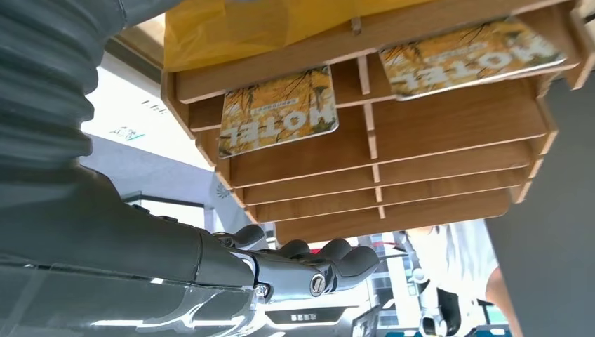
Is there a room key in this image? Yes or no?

Yes.

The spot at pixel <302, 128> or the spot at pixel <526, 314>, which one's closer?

The spot at pixel <302, 128>.

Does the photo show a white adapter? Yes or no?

No.

